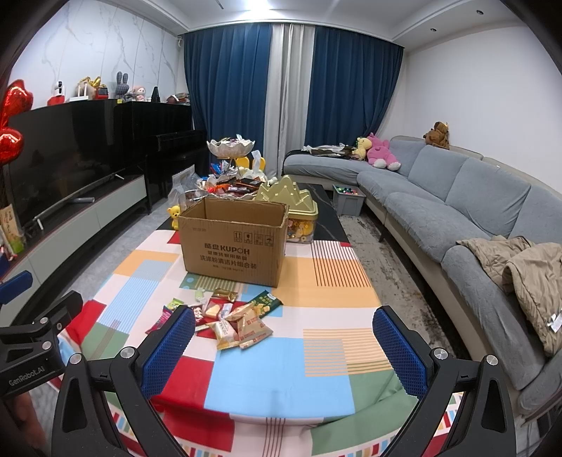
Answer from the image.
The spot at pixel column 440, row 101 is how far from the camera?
151.1 cm
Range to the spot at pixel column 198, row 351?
32.4 cm
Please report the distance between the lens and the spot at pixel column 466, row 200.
112.4 cm
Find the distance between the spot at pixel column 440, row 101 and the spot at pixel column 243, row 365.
276.3 cm
